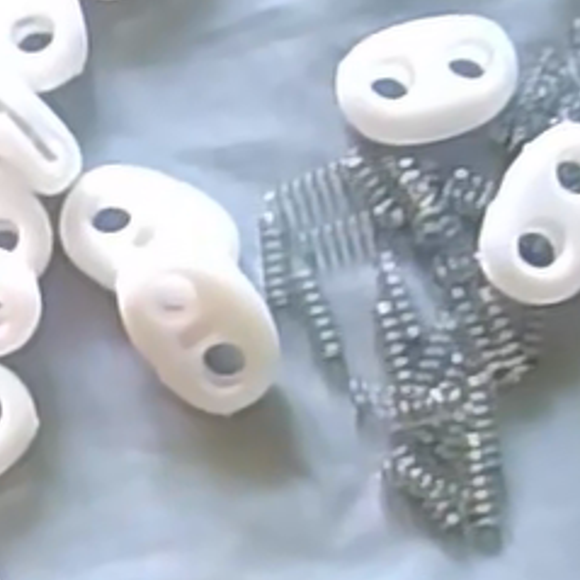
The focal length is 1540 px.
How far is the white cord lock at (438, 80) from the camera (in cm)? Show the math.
Endpoints: (334, 83), (518, 82)
Actual size ≈ 2.3 cm
Size in the image = √((518 − 334)² + (83 − 82)²) = 184 px
Distance = focal length × actual size ÷ size in the image = 1540 × 2.3 ÷ 184 = 19.2 cm
